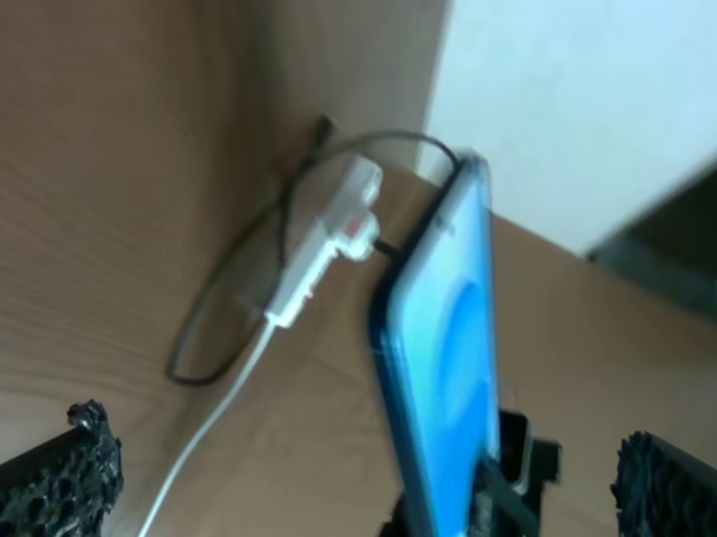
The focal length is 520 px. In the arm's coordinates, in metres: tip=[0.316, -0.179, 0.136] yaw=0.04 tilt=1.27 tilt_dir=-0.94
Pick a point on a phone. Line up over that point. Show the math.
Phone: at (433, 320)
Where the gripper would land: left of the image
Error right in the image ≈ 0.034 m
Error up in the image ≈ -0.031 m
Image right, in the arm's axes = (cos(yaw), sin(yaw)) = (cos(0.04), sin(0.04)) = (0.999, 0.040)
Image up, in the arm's axes = (-sin(yaw), cos(yaw)) = (-0.040, 0.999)
Move = error right × image right + error up × image up = 0.034 × (0.999, 0.040) + (-0.031) × (-0.040, 0.999) = (0.035, -0.030) m
Target = tip + move = (0.316, -0.179) + (0.035, -0.030) = (0.351, -0.209) m
Length of the move = √(0.035² + (-0.030)²) = 0.046 m
Lined up already (within 0.02 m)? 0.046 ≥ 0.02, so no
